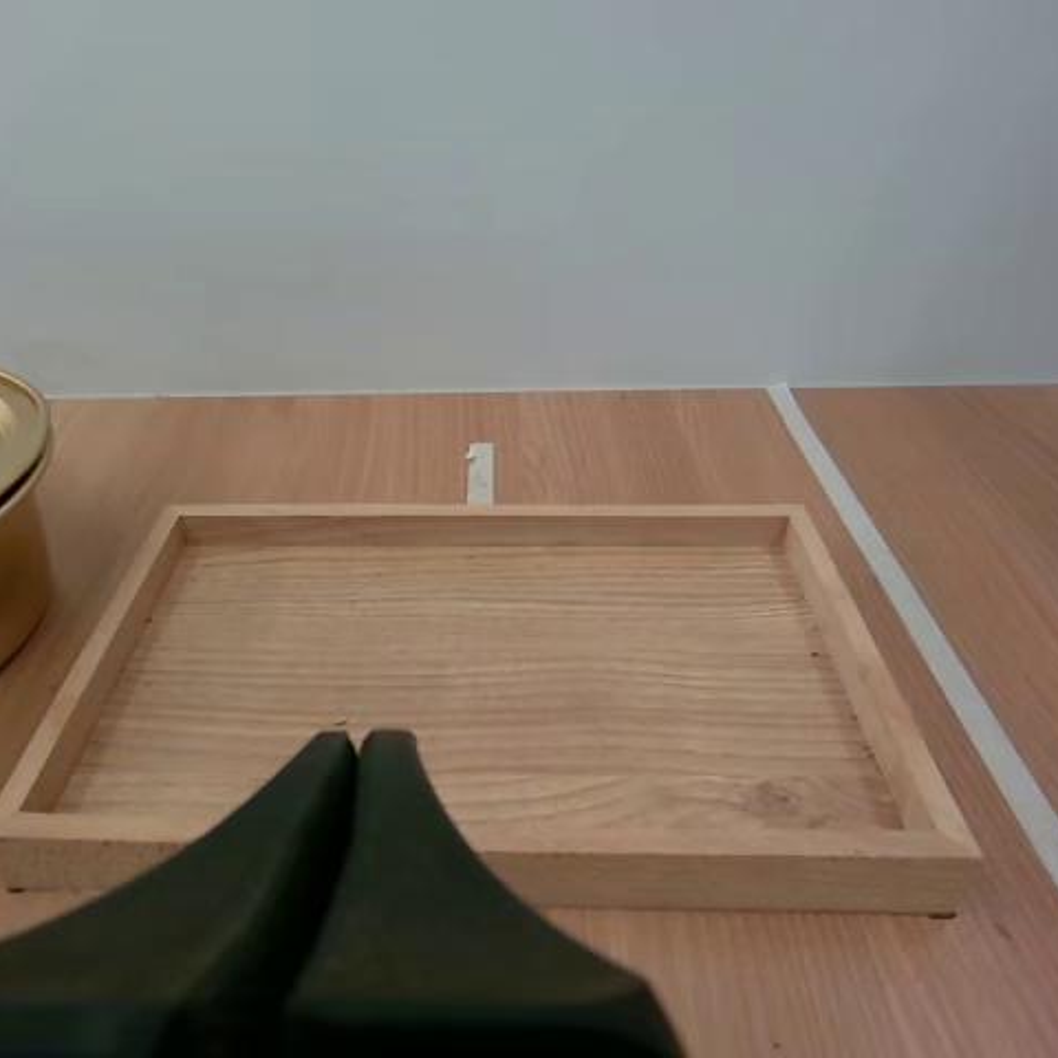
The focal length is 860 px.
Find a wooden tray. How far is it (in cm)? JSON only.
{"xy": [651, 699], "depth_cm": 28.0}
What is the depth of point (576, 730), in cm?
27.1
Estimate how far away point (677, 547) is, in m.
0.345
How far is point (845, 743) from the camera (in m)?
0.263
